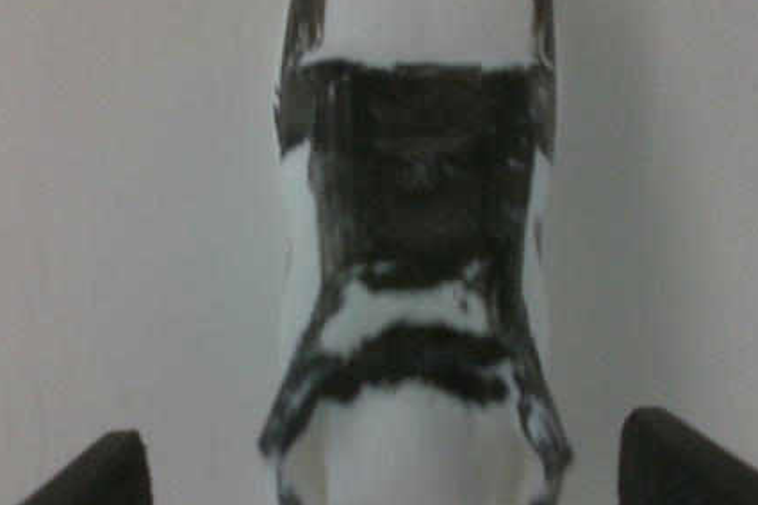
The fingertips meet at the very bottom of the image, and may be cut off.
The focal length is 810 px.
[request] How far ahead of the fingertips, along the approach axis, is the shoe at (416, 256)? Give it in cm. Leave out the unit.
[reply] 2.1
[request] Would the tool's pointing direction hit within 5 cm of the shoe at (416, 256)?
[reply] Yes
